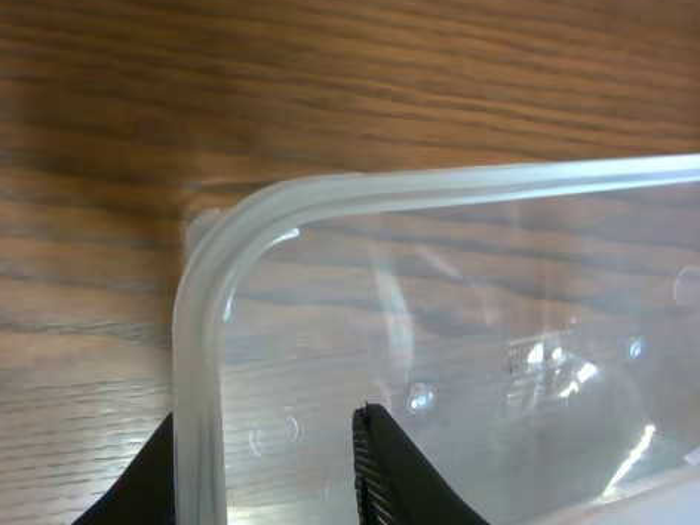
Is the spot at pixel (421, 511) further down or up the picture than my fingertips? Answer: down
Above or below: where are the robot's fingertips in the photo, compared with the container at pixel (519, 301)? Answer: below
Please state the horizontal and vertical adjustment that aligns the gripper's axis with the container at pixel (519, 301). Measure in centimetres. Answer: right 9.7 centimeters and down 3.7 centimeters
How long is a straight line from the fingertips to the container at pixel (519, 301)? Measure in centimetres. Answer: approx. 15.0 centimeters
